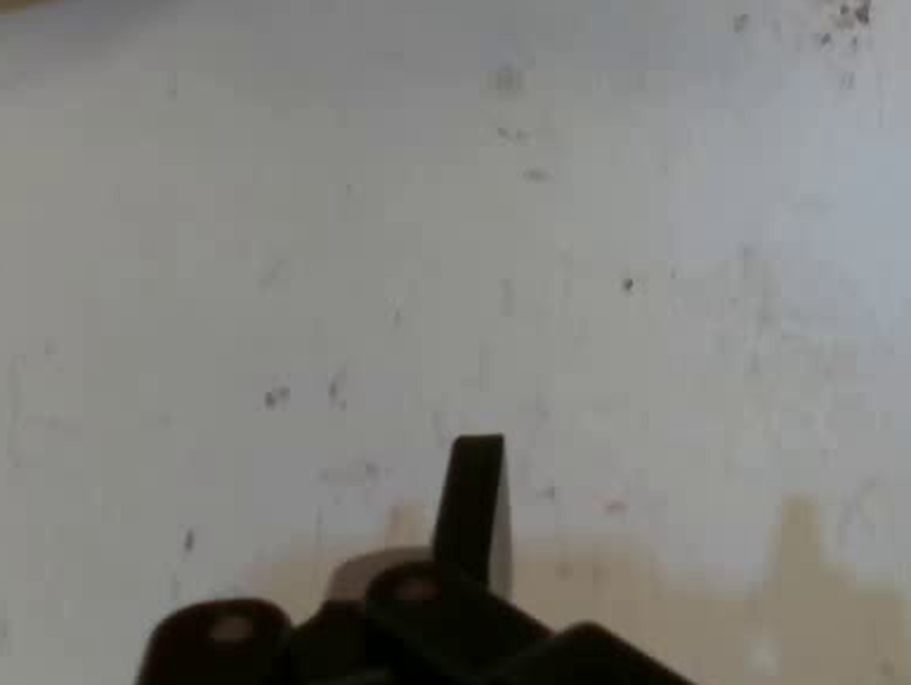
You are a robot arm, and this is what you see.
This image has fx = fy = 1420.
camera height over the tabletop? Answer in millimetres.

363 mm

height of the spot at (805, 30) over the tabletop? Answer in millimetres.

0 mm

